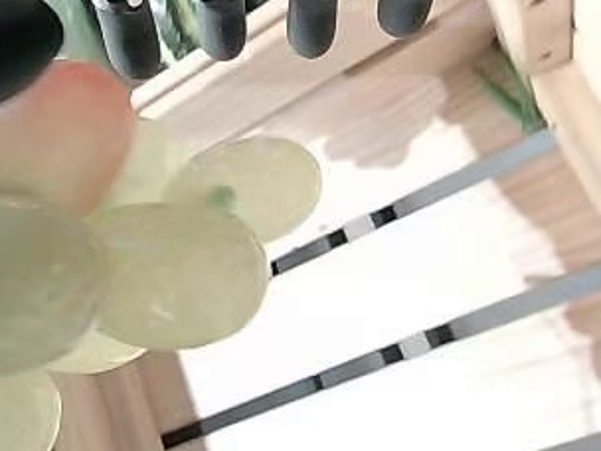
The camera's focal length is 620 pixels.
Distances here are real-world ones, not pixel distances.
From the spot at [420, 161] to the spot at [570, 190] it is 78 mm.
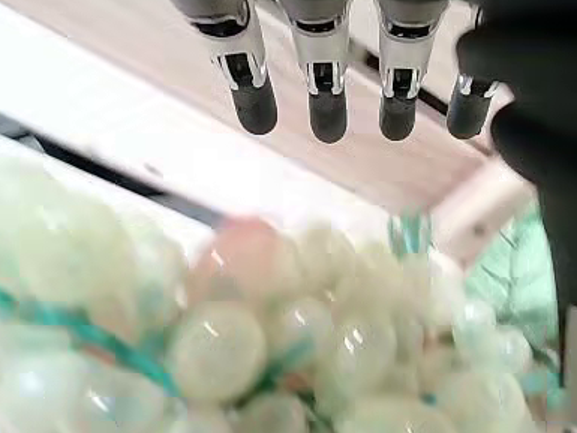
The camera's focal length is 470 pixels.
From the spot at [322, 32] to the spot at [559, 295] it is 100 mm.
